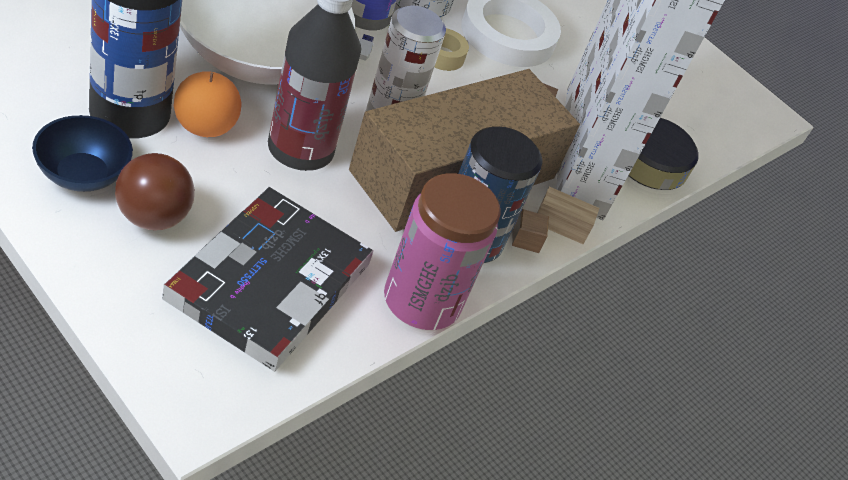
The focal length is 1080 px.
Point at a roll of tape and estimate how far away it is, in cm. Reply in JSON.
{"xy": [508, 45], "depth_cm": 121.6}
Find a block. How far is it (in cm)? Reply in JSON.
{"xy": [568, 215], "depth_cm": 105.1}
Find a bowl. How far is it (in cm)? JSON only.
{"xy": [82, 152], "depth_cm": 98.1}
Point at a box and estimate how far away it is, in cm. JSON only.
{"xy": [446, 133], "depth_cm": 100.7}
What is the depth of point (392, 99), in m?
1.059
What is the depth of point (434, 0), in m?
1.228
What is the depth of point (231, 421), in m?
0.843
